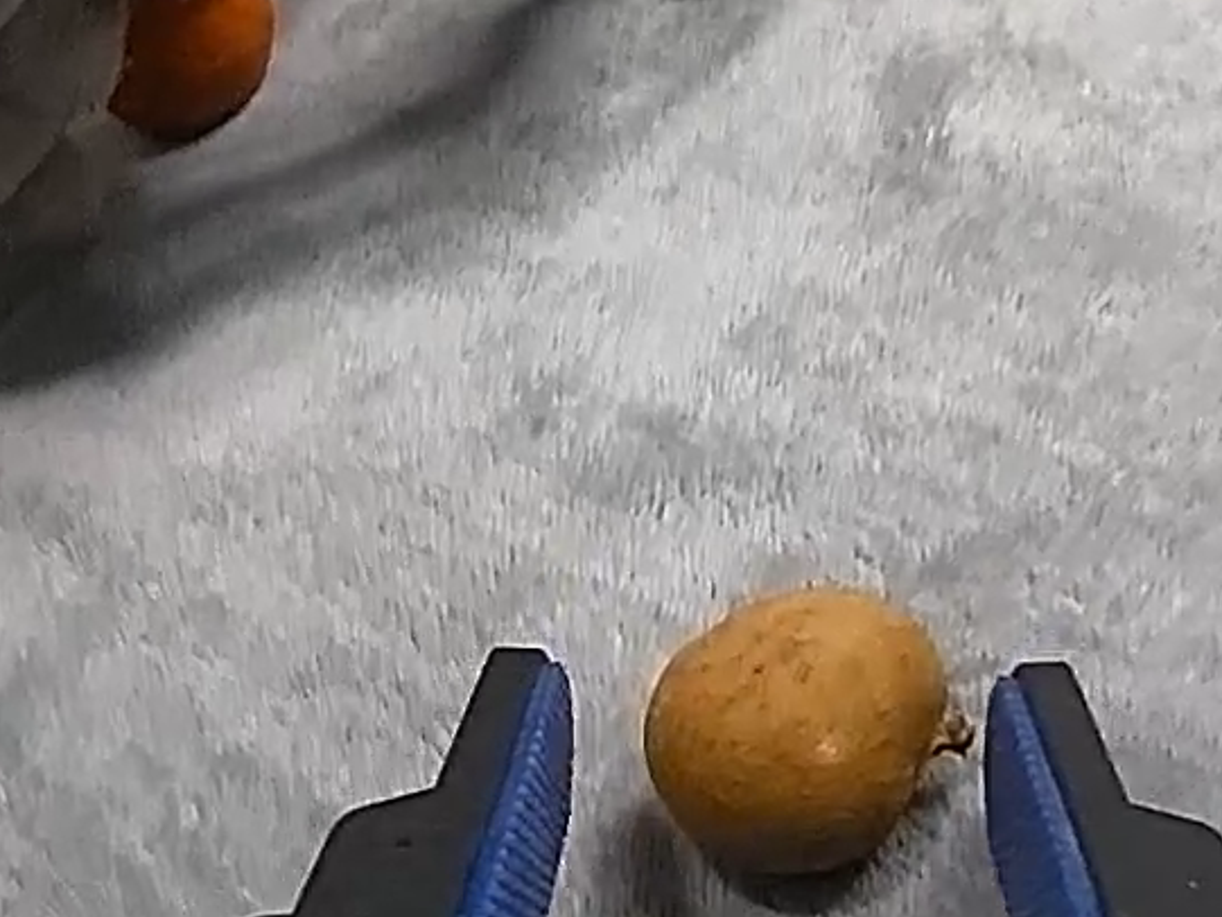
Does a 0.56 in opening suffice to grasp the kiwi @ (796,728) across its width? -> No.
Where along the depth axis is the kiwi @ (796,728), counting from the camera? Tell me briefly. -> The z-distance from the camera to the kiwi @ (796,728) is 12 cm.
